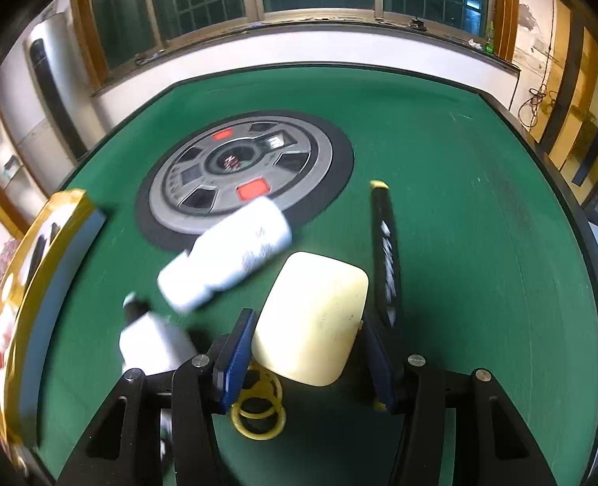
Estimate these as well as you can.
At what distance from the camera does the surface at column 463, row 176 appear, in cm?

I'd say 19.5 centimeters.

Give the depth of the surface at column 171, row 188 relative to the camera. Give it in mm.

The depth is 217 millimeters.

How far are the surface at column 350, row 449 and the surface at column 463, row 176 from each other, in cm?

I get 24.8 centimeters.

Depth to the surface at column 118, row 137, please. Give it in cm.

Estimated at 36.9 centimeters.

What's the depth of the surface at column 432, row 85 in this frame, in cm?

It's 37.2 centimeters away.

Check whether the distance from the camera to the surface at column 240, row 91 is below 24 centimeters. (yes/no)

No.

